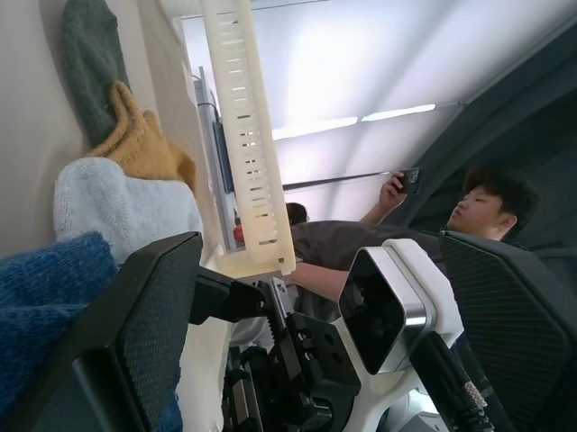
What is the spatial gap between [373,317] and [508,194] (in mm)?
1052

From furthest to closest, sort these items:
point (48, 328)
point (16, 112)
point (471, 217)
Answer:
point (471, 217)
point (16, 112)
point (48, 328)

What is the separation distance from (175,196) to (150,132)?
0.043 meters

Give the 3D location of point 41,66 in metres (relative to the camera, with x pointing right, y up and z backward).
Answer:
(-0.099, 0.062, -0.140)

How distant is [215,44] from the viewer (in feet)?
1.173

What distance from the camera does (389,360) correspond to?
135mm

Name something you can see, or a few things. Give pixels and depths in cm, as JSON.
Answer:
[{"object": "person", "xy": [477, 216], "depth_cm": 101.6}]

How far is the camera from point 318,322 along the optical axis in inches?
6.77

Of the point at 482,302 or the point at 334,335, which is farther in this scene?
the point at 334,335

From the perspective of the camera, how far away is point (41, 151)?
0.127 meters

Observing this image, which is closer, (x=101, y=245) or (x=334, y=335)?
(x=101, y=245)

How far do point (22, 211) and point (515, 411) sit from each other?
14.0 cm

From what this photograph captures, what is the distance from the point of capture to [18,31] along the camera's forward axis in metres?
0.130

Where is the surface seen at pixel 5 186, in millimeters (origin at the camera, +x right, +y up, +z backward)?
(-84, 10, -104)

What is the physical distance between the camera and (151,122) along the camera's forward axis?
25.8cm

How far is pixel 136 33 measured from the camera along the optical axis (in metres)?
0.306

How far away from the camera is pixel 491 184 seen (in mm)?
1035

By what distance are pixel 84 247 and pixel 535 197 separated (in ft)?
3.833
